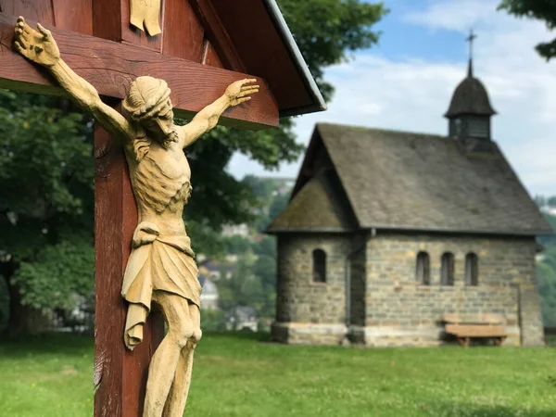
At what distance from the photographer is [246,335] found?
82.1ft

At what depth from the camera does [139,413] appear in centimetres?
354

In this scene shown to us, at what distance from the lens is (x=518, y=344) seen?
23.7 m

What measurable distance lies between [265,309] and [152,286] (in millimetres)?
55545

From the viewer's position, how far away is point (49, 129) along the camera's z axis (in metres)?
15.8

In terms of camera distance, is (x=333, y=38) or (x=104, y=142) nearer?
(x=104, y=142)

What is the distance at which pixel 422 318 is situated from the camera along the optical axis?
22359 millimetres

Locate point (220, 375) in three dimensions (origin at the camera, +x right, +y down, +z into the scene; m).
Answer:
(-1.16, 3.34, 14.58)

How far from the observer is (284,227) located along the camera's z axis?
73.9 feet

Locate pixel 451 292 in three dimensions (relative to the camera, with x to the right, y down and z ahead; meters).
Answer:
(5.45, 2.63, 22.89)

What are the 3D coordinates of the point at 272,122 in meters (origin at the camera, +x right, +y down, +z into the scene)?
(-0.03, -0.54, 4.57)

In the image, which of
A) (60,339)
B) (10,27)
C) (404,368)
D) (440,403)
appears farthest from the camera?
(60,339)

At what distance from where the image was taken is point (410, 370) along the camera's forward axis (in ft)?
52.2

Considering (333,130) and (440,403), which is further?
(333,130)

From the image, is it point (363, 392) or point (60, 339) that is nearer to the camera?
point (363, 392)

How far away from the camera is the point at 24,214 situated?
61.5 feet

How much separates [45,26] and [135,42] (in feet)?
1.61

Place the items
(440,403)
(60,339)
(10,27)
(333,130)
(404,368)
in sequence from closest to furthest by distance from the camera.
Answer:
(10,27) → (440,403) → (404,368) → (60,339) → (333,130)

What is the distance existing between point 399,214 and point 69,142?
34.6 ft

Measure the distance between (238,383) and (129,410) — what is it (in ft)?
33.2

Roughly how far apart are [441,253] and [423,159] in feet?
13.9

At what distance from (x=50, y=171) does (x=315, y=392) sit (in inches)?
318

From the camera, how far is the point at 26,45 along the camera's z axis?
3.36 meters
